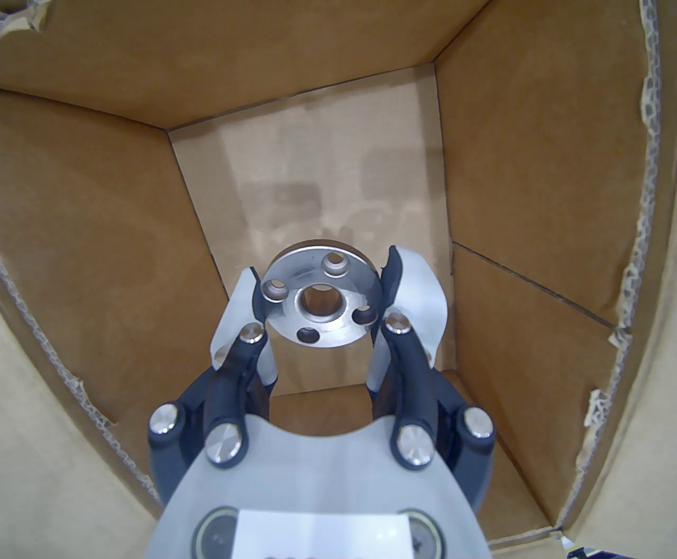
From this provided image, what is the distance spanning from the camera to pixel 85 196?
124 millimetres

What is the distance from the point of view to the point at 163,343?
0.520ft

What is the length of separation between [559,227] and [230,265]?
23.9 cm

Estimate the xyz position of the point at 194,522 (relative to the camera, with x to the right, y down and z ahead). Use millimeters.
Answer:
(-26, 49, 46)

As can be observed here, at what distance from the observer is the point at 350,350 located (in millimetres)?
270

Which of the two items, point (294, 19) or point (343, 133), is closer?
point (294, 19)

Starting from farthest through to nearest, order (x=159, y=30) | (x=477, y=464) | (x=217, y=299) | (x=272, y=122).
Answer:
(x=217, y=299) > (x=272, y=122) > (x=159, y=30) > (x=477, y=464)

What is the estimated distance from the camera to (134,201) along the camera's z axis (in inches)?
6.15

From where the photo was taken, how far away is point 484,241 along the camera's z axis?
6.90 inches

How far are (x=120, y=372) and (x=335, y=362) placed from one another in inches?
7.63

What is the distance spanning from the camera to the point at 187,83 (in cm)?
13.4

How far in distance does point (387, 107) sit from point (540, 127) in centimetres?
11.9

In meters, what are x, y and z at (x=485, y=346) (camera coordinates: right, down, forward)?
(0.129, 0.062, 0.201)

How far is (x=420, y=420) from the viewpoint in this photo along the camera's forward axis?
0.202 ft

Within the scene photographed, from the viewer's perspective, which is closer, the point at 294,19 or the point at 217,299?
the point at 294,19

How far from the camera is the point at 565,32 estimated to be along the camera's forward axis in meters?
0.076

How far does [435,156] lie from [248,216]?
6.59 inches

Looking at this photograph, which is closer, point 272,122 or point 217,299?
point 272,122

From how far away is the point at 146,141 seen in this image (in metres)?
0.175

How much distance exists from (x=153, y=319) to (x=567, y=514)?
271 millimetres

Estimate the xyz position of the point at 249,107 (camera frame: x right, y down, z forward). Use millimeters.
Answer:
(-61, -128, 192)

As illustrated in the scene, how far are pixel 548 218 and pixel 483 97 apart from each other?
3.12 inches

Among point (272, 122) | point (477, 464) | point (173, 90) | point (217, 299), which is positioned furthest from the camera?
point (217, 299)
